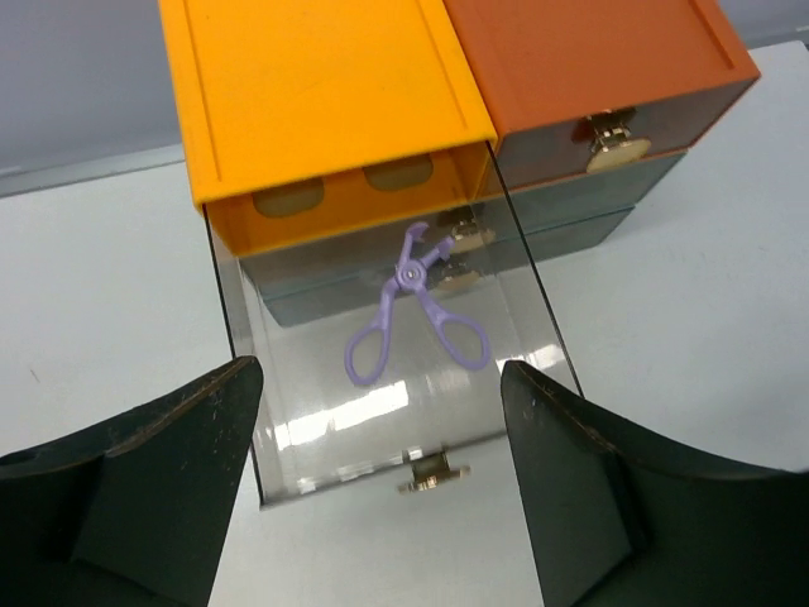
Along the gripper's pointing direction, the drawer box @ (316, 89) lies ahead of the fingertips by 18 centimetres.
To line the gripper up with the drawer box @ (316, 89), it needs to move 4 centimetres left.
